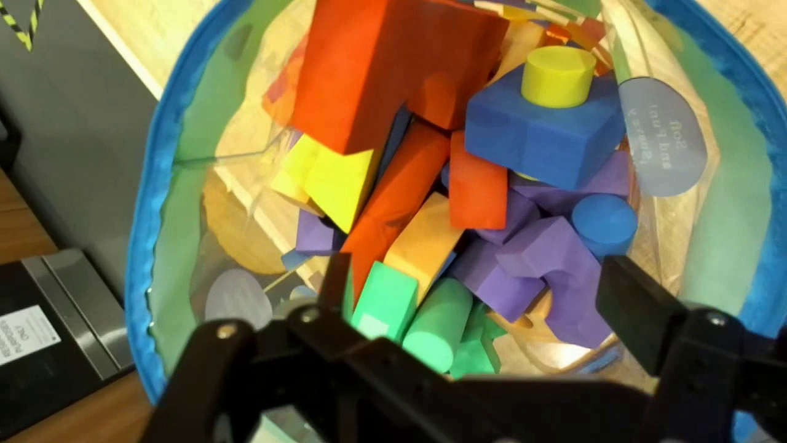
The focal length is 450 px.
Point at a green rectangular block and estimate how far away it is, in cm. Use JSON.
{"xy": [383, 312], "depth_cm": 32.7}
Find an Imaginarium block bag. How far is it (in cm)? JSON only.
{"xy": [195, 229], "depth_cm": 27.8}
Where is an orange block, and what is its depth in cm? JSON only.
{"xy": [397, 51], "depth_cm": 20.8}
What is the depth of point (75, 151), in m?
2.205
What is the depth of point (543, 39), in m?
0.305
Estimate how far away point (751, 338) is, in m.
0.114
